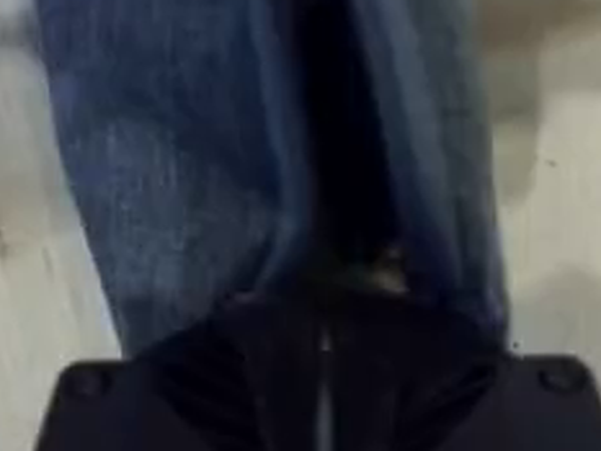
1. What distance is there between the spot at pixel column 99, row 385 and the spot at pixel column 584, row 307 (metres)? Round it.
About 0.15 metres
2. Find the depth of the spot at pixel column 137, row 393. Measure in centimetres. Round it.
About 16 centimetres
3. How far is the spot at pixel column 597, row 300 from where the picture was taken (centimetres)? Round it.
About 26 centimetres
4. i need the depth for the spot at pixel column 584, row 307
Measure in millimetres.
About 264 millimetres
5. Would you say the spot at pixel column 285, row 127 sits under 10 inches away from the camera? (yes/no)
Yes
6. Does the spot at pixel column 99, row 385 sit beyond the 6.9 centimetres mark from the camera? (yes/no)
Yes
